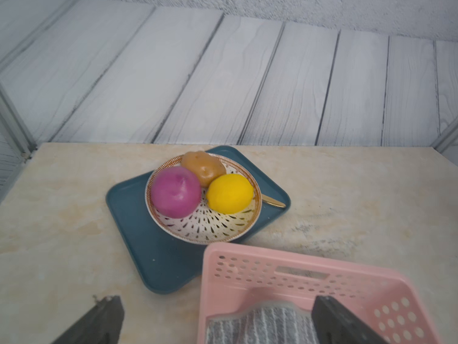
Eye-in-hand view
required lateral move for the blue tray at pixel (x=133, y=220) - left
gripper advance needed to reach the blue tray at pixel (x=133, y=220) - 219 millimetres
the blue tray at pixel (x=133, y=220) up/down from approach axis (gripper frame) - down by 127 millimetres
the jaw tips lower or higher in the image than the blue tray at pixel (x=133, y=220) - lower
